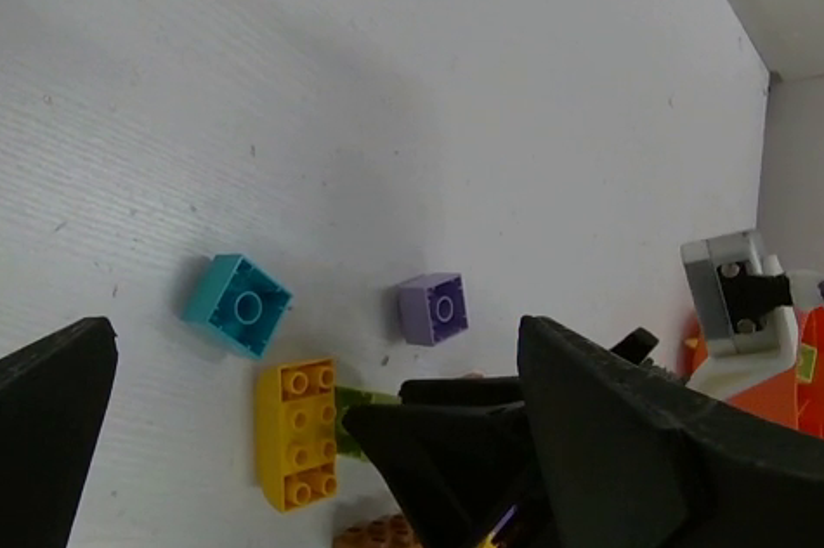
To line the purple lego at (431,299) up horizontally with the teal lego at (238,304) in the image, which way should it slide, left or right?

left

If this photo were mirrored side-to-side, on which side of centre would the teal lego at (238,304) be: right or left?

right

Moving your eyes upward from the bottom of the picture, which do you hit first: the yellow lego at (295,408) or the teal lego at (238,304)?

the yellow lego

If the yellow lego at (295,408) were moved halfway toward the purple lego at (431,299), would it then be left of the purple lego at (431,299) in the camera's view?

yes

